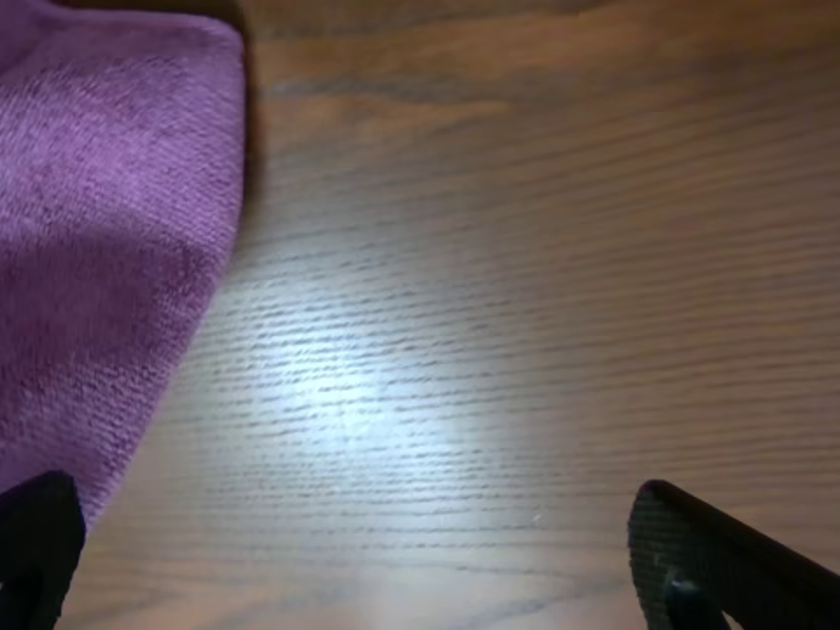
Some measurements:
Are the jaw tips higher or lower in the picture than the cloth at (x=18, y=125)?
lower

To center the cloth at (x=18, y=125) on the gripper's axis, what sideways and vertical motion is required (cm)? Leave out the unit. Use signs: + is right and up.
[-9.1, 5.4]

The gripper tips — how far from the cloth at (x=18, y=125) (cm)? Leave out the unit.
13.8

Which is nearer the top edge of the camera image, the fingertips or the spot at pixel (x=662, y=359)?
the spot at pixel (x=662, y=359)

